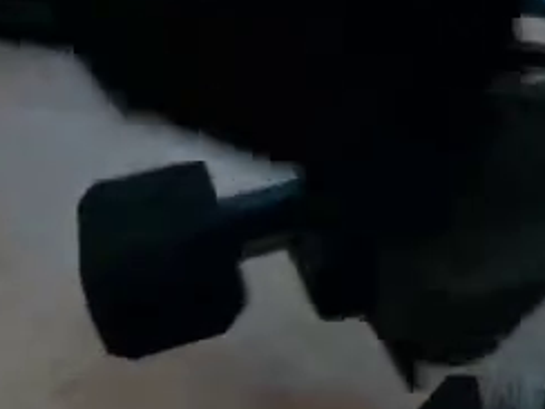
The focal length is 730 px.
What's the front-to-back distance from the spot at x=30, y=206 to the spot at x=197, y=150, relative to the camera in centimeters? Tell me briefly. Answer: Around 7.2 cm deeper.
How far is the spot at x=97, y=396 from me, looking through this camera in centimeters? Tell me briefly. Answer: About 28.4 cm from the camera.
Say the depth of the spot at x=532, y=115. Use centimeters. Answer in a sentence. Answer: I'd say 19.3 cm.
